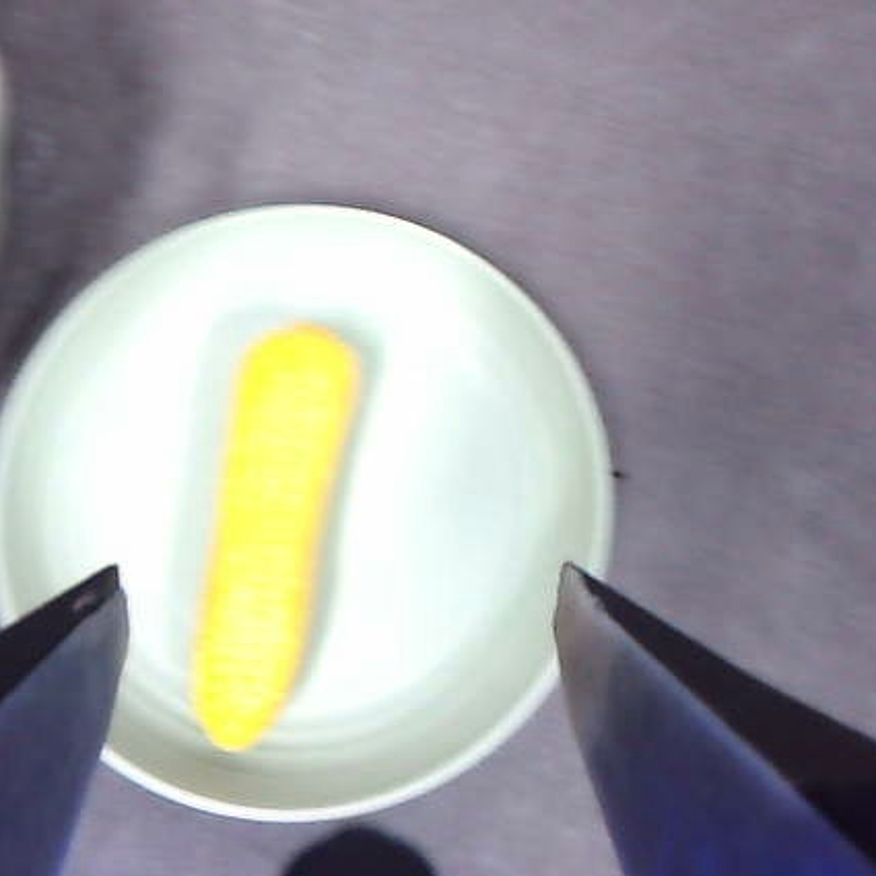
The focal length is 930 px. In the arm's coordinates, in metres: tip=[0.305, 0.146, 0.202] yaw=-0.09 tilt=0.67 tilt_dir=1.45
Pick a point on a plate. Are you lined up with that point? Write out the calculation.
Plate: at (493, 433)
Where the gripper would land, going straight down: (324, 650)
Gap right in the picture ≈ 0.059 m
Gap up in the picture ≈ 0.075 m
Picture right, in the arm's axes = (cos(yaw), sin(yaw)) = (cos(-0.09), sin(-0.09)) = (0.996, -0.090)
Picture up, in the arm's axes = (-sin(yaw), cos(yaw)) = (0.090, 0.996)
Move = gap right × picture right + gap up × picture up = 0.059 × (0.996, -0.090) + 0.075 × (0.090, 0.996) = (0.066, 0.069) m
Goal = tip + move = (0.305, 0.146) + (0.066, 0.069) = (0.371, 0.215) m
Length of the move = √(0.066² + 0.069²) = 0.095 m
Lined up (within 0.02 m)? 0.095 ≥ 0.02, so no
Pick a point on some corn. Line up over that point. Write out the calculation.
Corn: at (264, 528)
Where the gripper would land, going straight down: (324, 650)
Gap right in the picture ≈ -0.019 m
Gap up in the picture ≈ 0.034 m
Picture right, in the arm's axes = (cos(yaw), sin(yaw)) = (cos(-0.09), sin(-0.09)) = (0.996, -0.090)
Picture up, in the arm's axes = (-sin(yaw), cos(yaw)) = (0.090, 0.996)
Move = gap right × picture right + gap up × picture up = -0.019 × (0.996, -0.090) + 0.034 × (0.090, 0.996) = (-0.016, 0.036) m
Goal = tip + move = (0.305, 0.146) + (-0.016, 0.036) = (0.289, 0.182) m
Length of the move = √((-0.016)² + 0.036²) = 0.039 m
Lined up to begin with (within 0.02 m)? 0.039 ≥ 0.02, so no
